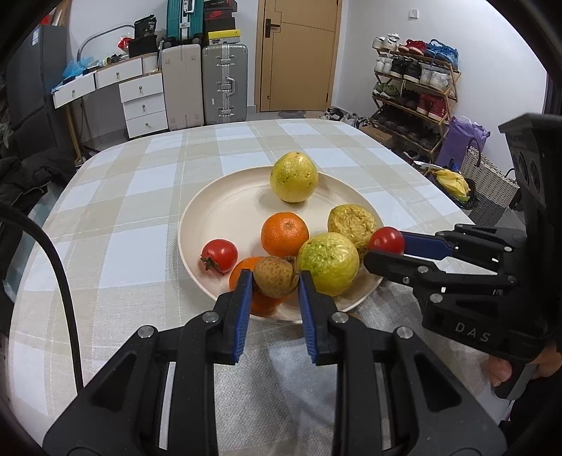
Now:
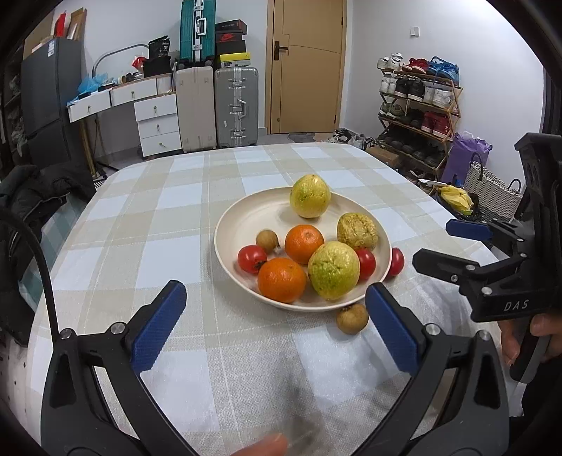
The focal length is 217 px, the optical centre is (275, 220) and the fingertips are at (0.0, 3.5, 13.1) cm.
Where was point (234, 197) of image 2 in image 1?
[209, 178]
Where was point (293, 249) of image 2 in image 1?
[270, 244]
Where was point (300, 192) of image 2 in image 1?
[281, 172]
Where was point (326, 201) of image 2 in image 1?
[313, 183]
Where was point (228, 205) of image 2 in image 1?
[200, 188]
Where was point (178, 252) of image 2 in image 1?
[144, 244]
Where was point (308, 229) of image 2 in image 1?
[289, 218]
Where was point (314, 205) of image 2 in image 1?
[298, 188]
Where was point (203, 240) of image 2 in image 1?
[171, 230]
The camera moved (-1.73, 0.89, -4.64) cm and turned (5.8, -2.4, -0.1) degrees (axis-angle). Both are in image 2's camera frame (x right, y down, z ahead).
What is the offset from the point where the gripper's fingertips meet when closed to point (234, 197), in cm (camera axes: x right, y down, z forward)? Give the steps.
In image 1: (209, 178)
Lens distortion: too large to triangulate
Depth ≈ 37.6 cm
Right of the camera ≈ -7.4 cm
Down from the camera ≈ -4.0 cm
From the fingertips = (right, down, depth) - fingertips = (-7.4, -4.0, 37.6) - (0.0, 3.5, 13.1) = (-7.4, -7.5, 24.5) cm
Between the fingers? no
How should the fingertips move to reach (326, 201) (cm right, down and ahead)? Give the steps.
In image 1: (313, 183)
Lens distortion: small
Without the rotation = (313, 183) rotated by (-5.8, 2.4, 0.1) degrees = (322, 205)
Disparity in x = 322 - 326 = -4 px, too small to triangulate
Depth ≈ 34.1 cm
Right of the camera ≈ 8.2 cm
Down from the camera ≈ -3.0 cm
From the fingertips = (right, down, depth) - fingertips = (8.2, -3.0, 34.1) - (0.0, 3.5, 13.1) = (8.2, -6.5, 21.0) cm
Between the fingers? no
